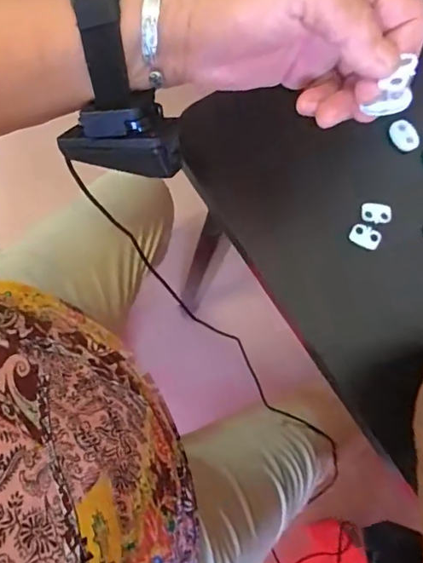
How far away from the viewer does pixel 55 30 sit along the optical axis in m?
0.24

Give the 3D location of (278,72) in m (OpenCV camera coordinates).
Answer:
(0.034, -0.114, 0.282)

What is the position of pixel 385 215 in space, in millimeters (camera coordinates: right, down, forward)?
(111, -43, 348)

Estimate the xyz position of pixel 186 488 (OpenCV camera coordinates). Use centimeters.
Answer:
(-2.3, 16.8, 40.7)

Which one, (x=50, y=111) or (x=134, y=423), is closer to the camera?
(x=50, y=111)

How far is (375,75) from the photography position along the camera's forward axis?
0.782 feet

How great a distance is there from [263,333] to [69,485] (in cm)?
79.2

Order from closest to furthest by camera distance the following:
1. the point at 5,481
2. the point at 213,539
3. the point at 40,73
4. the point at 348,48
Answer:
the point at 5,481 < the point at 348,48 < the point at 40,73 < the point at 213,539

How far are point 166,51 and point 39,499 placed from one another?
0.22 metres

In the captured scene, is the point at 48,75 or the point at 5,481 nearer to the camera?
the point at 5,481

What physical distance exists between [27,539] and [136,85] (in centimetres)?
22.6

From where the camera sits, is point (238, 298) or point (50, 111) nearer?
point (50, 111)

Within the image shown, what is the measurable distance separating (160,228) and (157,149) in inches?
15.29

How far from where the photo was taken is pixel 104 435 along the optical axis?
0.32 m

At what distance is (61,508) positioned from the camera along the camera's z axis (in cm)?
22.2

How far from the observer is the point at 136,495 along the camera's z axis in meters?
0.33

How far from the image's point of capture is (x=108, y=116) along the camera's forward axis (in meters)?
0.26

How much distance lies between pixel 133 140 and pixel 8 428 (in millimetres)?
162

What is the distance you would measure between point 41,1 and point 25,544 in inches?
9.89

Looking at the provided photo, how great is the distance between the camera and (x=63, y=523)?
0.706 ft

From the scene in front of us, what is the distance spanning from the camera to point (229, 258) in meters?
1.05

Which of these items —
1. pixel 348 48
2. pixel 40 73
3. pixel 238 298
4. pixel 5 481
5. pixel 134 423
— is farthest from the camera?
pixel 238 298

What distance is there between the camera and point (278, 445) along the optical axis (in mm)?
655
